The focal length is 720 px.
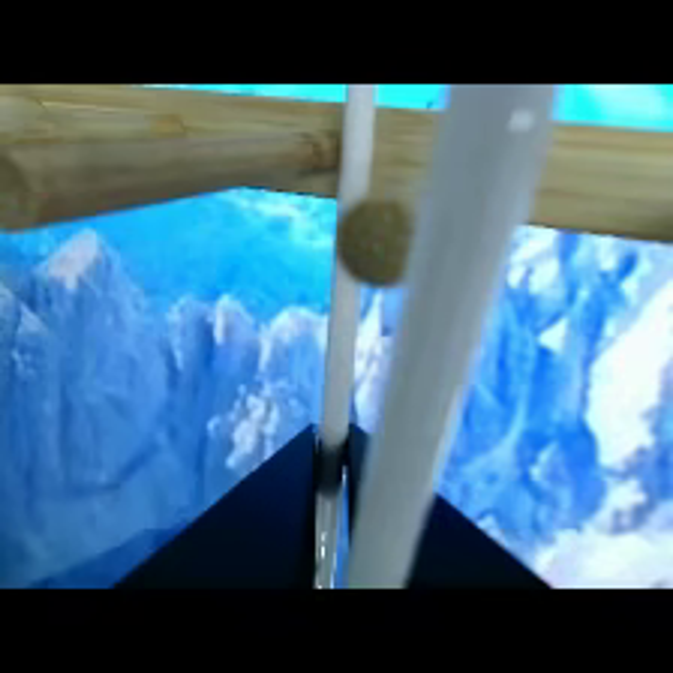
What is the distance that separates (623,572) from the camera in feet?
0.468
